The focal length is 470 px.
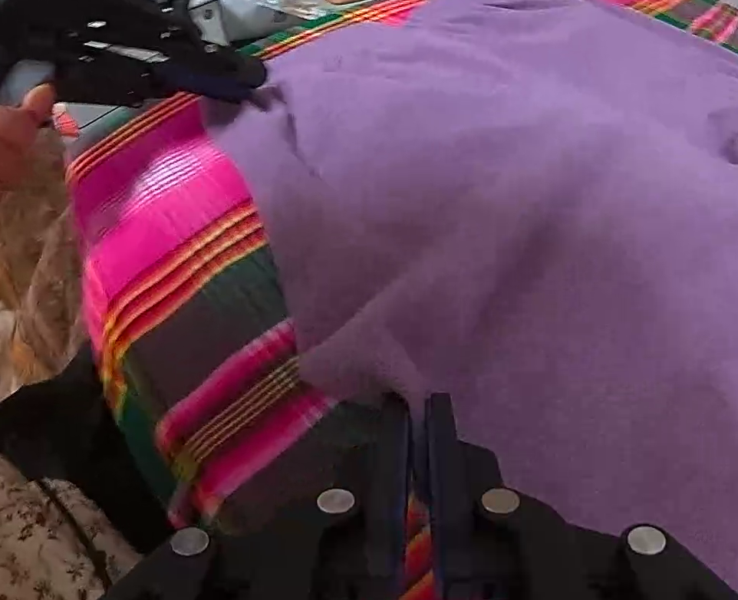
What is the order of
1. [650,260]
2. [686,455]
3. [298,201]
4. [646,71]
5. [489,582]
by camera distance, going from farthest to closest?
[646,71]
[298,201]
[650,260]
[686,455]
[489,582]

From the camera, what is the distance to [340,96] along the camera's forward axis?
232 mm

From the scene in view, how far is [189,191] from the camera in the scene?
223 millimetres

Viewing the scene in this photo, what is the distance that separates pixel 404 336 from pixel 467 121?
0.378 feet

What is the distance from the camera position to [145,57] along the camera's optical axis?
0.690 feet

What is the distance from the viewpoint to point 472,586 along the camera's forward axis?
0.06 metres

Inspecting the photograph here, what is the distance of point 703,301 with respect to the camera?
144mm

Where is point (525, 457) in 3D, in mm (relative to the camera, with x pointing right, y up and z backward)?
(45, -47, -128)

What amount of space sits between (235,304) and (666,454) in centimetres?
16.1

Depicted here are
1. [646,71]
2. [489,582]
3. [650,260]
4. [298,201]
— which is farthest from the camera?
[646,71]

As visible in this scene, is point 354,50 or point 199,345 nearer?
point 199,345

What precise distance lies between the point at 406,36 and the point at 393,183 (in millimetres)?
151

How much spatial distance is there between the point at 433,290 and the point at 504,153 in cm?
7.7

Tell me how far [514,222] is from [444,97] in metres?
0.09

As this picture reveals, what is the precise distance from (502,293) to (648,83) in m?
0.20

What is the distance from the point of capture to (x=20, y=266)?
0.57 meters

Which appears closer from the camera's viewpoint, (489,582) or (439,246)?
(489,582)

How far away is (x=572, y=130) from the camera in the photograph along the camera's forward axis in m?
0.20

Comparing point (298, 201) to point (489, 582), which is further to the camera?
point (298, 201)

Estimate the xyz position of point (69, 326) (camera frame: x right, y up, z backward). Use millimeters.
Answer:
(-382, -36, -514)

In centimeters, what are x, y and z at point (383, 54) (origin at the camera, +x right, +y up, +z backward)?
(0.6, 14.9, -26.2)

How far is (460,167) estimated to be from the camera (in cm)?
19.0

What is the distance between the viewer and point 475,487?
8.1 centimetres
